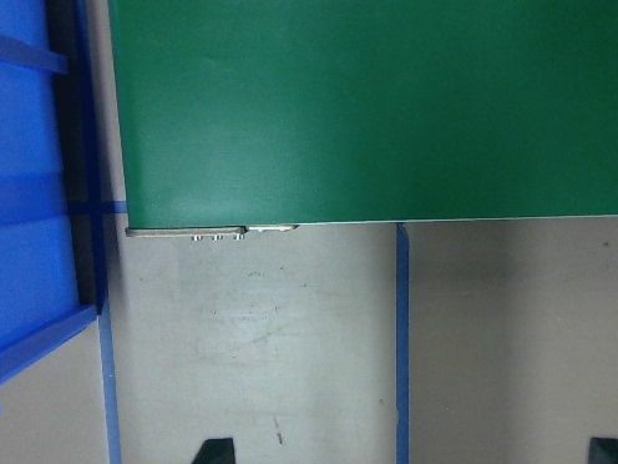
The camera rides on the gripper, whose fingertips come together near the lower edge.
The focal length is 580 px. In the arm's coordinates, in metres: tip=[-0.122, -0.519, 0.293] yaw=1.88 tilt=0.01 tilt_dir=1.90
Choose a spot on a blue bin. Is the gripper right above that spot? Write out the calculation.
Blue bin: at (26, 311)
Spot straight below the gripper: (388, 271)
Offset right in the picture ≈ -0.243 m
Offset up in the picture ≈ -0.009 m
Picture right, in the arm's axes = (cos(yaw), sin(yaw)) = (cos(1.88), sin(1.88)) = (-0.304, 0.953)
Picture up, in the arm's axes = (-sin(yaw), cos(yaw)) = (-0.953, -0.304)
Move = offset right × picture right + offset up × picture up = -0.243 × (-0.304, 0.953) + (-0.009) × (-0.953, -0.304) = (0.082, -0.229) m
Target = tip + move = (-0.122, -0.519) + (0.082, -0.229) = (-0.040, -0.748) m
Distance to move = √(0.082² + (-0.229)²) = 0.243 m
Lined up (within 0.02 m)? 0.243 ≥ 0.02, so no
